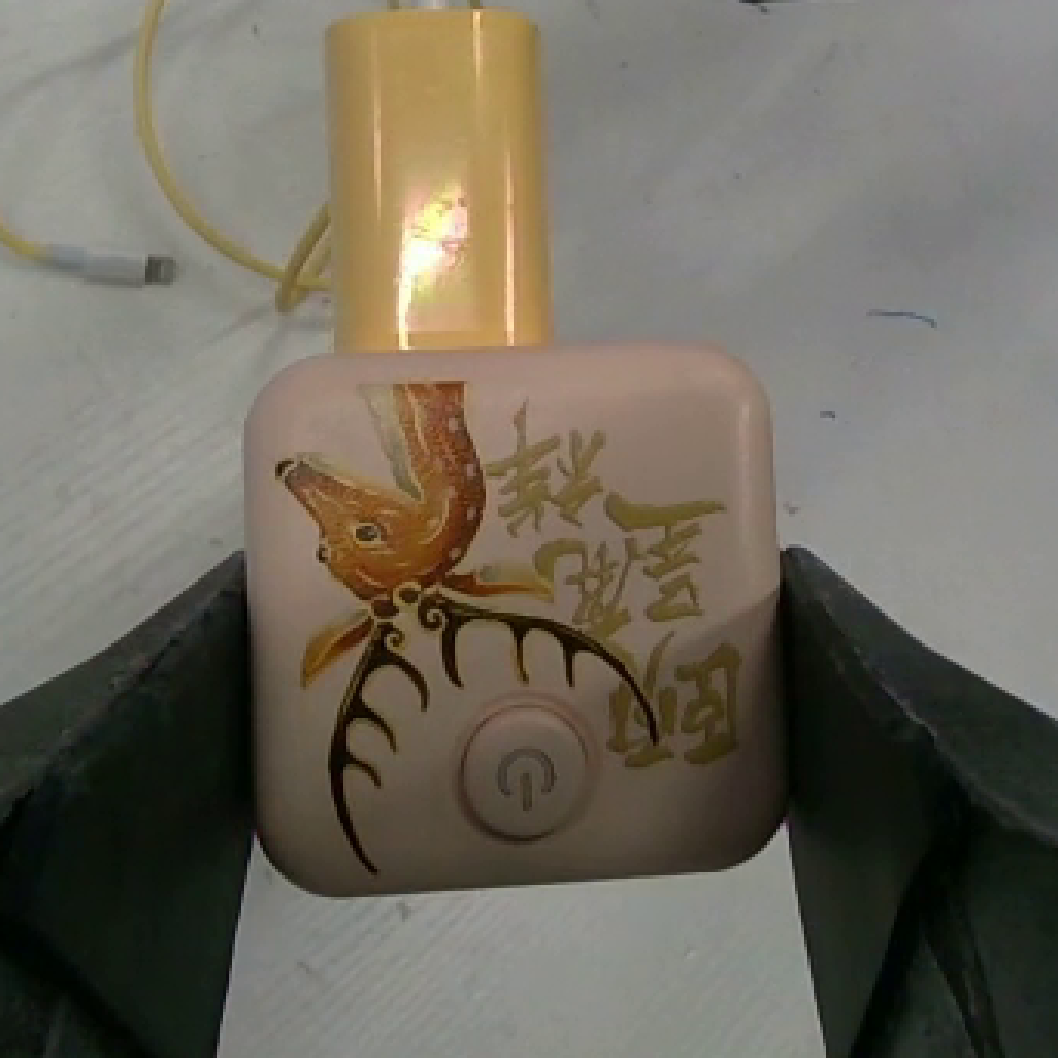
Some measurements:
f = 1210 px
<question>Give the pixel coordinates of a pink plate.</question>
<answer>Pink plate not visible</answer>
<question>Locate a pink cube adapter and estimate the distance from the camera (inches).</question>
<answer>column 511, row 666, 4.8 inches</answer>
<question>Does the photo show a yellow plug? (yes/no)</question>
<answer>Yes</answer>
